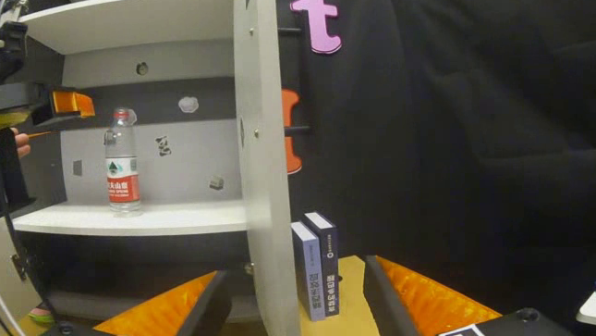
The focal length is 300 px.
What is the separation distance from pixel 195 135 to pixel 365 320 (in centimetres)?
75.8

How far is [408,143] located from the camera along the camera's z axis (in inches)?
43.73

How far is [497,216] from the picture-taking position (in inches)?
34.62

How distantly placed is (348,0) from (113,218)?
114.5cm

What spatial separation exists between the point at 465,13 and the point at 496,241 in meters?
0.96

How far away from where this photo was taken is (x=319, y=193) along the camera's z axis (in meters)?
1.03

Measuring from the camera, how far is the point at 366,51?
1013mm

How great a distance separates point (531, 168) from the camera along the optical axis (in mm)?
754

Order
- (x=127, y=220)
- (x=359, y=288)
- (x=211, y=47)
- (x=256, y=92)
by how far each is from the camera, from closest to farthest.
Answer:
(x=256, y=92)
(x=127, y=220)
(x=211, y=47)
(x=359, y=288)

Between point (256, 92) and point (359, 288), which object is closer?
point (256, 92)

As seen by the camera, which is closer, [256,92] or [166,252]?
[256,92]

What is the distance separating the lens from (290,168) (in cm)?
98.7

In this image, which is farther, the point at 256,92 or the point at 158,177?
the point at 158,177

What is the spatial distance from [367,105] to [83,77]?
946mm

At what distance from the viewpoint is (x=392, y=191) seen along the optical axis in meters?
1.11

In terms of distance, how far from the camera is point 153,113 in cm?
70.2

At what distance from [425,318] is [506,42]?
1059mm

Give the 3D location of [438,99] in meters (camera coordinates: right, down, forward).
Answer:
(0.550, -0.290, 1.031)

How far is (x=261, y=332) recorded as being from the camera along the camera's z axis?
676 mm

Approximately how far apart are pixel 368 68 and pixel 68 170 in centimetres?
107.7

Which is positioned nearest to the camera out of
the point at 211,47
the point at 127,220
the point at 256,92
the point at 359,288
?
the point at 256,92

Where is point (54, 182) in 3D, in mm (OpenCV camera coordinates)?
(-658, 65, 607)

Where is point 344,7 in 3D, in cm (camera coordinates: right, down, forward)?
(18.4, -69.1, 97.4)
